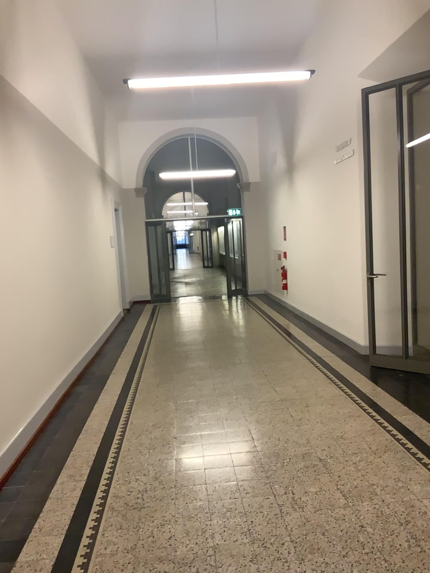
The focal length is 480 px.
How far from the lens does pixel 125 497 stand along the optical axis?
295cm

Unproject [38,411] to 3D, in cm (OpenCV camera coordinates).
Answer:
(-148, 111, 403)

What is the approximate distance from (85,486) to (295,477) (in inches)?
53.7

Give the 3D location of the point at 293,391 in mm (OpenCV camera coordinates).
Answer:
(781, 1099, 4707)

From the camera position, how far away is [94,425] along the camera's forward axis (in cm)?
412

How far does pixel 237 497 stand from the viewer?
288cm

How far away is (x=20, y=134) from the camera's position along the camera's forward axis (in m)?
4.08

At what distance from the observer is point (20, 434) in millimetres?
3410

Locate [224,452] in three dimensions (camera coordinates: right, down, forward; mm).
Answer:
(72, 1254, 3484)

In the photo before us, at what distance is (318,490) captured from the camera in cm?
289

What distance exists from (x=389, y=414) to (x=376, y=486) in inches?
46.8

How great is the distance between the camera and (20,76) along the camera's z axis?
4414 millimetres

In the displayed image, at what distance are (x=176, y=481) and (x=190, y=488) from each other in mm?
132

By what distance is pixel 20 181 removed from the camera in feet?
13.3

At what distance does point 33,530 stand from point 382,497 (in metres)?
1.99

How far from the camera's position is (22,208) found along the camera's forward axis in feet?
13.4
